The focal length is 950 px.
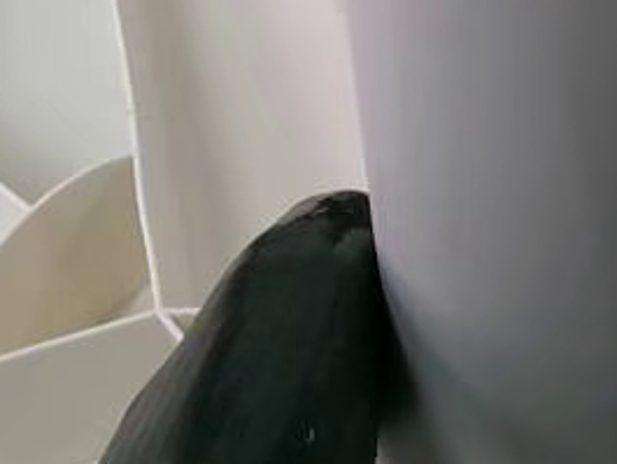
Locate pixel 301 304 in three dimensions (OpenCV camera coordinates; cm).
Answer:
(0.0, 0.5, 7.1)

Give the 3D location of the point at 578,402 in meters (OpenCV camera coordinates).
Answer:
(0.020, 0.013, 0.069)

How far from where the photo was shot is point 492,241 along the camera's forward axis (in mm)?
61

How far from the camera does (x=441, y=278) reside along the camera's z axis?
6.6cm

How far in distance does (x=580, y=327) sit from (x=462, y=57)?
0.022 meters

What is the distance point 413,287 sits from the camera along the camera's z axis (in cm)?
7.0

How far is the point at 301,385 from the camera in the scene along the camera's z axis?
6.6cm

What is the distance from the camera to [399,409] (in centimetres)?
8.2

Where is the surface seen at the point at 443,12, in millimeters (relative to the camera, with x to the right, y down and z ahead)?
(8, -13, 53)

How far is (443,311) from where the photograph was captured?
6.8cm

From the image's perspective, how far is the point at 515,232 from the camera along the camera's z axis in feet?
0.195

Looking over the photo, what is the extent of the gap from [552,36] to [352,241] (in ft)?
0.098

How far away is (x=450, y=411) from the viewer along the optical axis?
0.250 ft

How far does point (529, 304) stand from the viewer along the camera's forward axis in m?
0.063

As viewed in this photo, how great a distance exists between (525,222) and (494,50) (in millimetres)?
12
